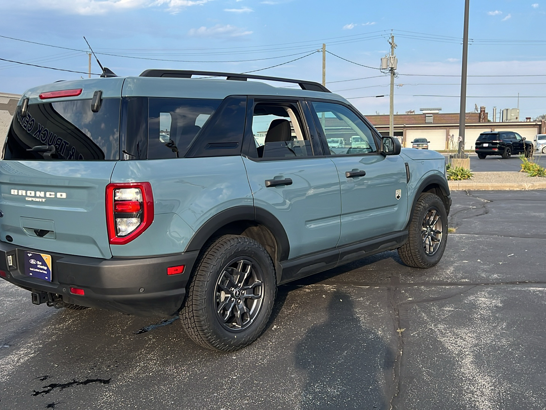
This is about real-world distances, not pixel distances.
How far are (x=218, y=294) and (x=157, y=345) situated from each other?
68cm

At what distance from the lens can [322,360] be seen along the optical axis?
12.4ft

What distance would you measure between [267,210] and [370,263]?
2.90m

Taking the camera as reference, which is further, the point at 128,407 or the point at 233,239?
the point at 233,239

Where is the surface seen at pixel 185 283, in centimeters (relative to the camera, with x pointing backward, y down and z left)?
(-364, 52, 58)

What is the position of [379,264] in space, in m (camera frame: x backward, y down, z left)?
(-6.60, 0.72, -1.29)

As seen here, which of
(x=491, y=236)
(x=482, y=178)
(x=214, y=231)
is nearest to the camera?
(x=214, y=231)

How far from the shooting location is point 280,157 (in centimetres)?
444

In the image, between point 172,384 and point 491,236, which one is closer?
point 172,384

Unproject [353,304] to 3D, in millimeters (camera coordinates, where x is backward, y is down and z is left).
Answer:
(-5044, 911, -739)

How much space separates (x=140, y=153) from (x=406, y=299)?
294 cm

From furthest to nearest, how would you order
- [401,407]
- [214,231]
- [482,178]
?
[482,178], [214,231], [401,407]

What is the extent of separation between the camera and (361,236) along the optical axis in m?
5.17

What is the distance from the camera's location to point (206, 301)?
12.2 feet

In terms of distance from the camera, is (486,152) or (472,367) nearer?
(472,367)

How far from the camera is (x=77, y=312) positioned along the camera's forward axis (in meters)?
4.90

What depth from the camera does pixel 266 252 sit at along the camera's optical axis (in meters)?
4.27

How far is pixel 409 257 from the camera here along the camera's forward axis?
6.07 meters

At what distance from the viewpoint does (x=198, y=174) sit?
371 centimetres

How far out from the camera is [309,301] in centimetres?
514

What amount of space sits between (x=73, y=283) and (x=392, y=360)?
2188 millimetres

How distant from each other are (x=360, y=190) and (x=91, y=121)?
2483 mm

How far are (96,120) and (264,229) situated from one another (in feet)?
4.97
